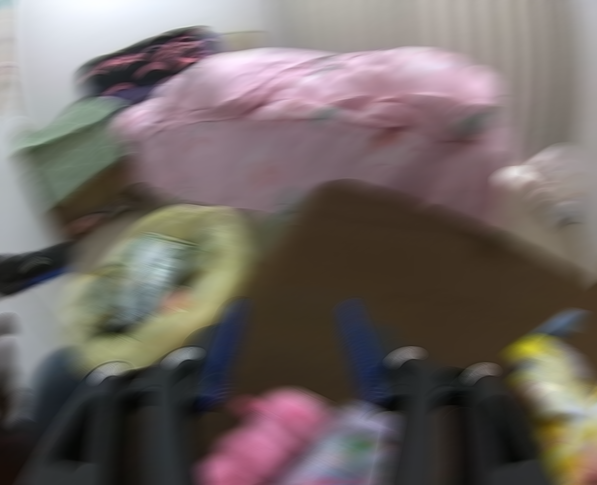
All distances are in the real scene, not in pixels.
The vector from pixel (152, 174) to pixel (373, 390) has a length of 140.3 centimetres.
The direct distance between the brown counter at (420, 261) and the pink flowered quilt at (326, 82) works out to 37.7 centimetres.
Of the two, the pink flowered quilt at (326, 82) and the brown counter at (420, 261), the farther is the pink flowered quilt.
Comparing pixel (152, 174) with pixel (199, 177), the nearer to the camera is pixel (199, 177).
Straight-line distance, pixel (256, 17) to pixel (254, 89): 237.8 centimetres.
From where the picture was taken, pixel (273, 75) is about 52.2 centimetres away.
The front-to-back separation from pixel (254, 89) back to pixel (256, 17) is 138.7 centimetres.
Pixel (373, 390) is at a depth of 6.7 centimetres.
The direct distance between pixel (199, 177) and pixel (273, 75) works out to 45.5 centimetres.
